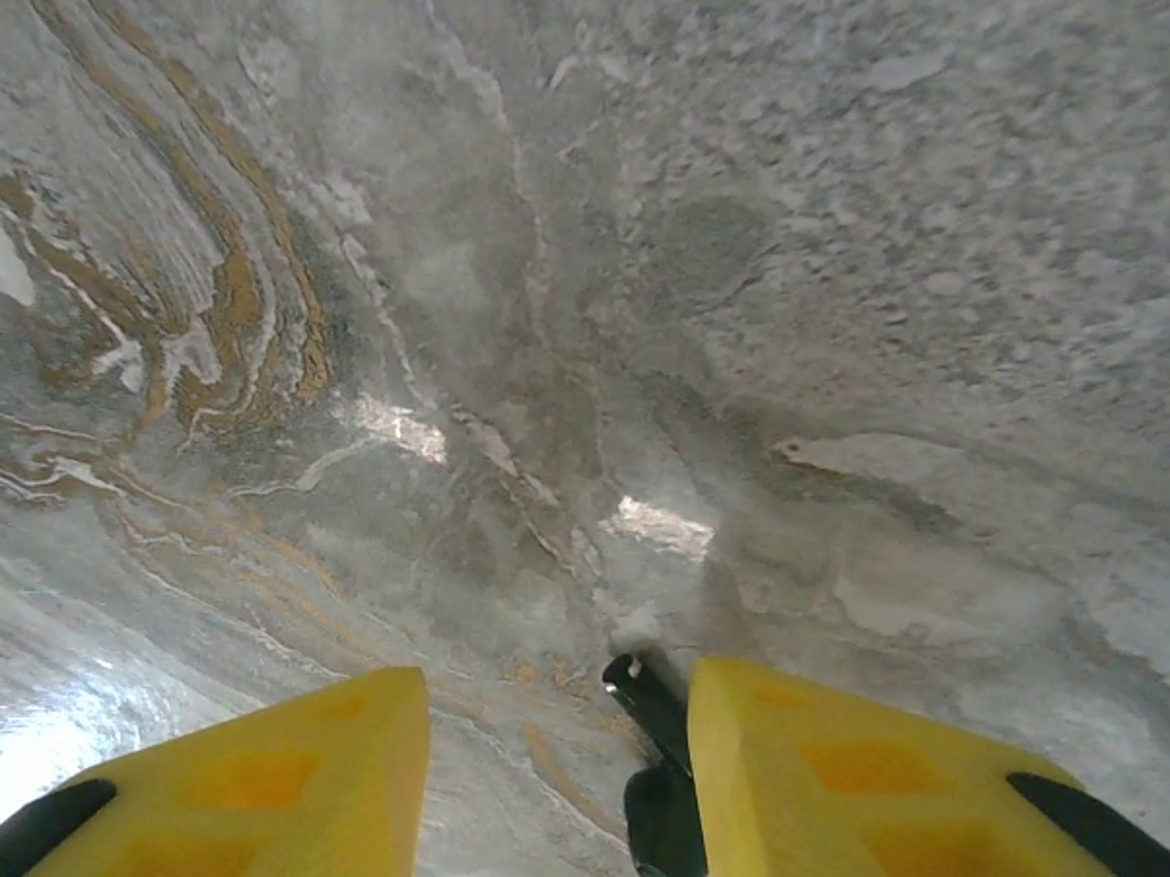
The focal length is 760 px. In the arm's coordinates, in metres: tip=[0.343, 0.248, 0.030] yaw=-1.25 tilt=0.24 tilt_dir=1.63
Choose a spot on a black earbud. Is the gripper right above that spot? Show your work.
Black earbud: at (655, 800)
Spot straight below the gripper: (579, 635)
Gap right in the image ~ 0.013 m
Gap up in the image ~ -0.021 m
Image right, in the arm's axes = (cos(yaw), sin(yaw)) = (cos(-1.25), sin(-1.25)) = (0.315, -0.949)
Image up, in the arm's axes = (-sin(yaw), cos(yaw)) = (0.949, 0.315)
Move = gap right * image right + gap up * image up = 0.013 * (0.315, -0.949) + (-0.021) * (0.949, 0.315) = (-0.016, -0.019) m
Target = tip + move = (0.343, 0.248) + (-0.016, -0.019) = (0.327, 0.229) m
Length of the move = sqrt((-0.016)**2 + (-0.019)**2) = 0.025 m
Lined up (within 0.02 m)? 0.025 >= 0.02, so no
